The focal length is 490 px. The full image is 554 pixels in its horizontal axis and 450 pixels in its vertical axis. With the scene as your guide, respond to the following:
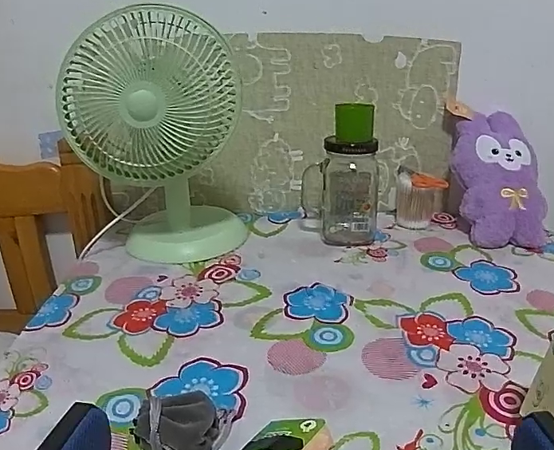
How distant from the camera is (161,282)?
0.578 meters

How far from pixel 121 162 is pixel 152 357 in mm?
233

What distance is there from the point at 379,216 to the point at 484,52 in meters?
0.318

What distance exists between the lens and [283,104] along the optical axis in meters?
0.742

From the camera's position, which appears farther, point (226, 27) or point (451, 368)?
point (226, 27)

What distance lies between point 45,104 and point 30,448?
58.7cm

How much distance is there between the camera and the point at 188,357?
43.8 centimetres

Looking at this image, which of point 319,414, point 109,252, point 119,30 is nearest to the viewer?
point 319,414

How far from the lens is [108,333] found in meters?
0.477

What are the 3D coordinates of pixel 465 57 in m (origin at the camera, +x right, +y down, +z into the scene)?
(0.290, -0.269, 0.701)

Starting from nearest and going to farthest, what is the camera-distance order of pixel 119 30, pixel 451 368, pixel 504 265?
1. pixel 451 368
2. pixel 119 30
3. pixel 504 265

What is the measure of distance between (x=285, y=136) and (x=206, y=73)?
0.262 meters

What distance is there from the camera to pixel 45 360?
42.9 centimetres

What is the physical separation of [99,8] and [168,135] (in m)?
0.327

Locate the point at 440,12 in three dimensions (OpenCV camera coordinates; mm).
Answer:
(245, -333, 679)

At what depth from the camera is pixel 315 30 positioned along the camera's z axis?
69.9 cm

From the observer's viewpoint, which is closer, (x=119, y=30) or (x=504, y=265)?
(x=119, y=30)

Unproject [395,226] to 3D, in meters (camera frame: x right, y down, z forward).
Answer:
(0.178, 0.002, 0.725)

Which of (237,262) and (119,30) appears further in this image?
(237,262)

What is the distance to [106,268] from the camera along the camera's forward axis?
618 millimetres

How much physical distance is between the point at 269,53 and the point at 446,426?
0.578 meters

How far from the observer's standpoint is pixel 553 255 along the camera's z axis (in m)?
0.617

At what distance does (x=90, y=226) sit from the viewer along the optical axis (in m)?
0.766
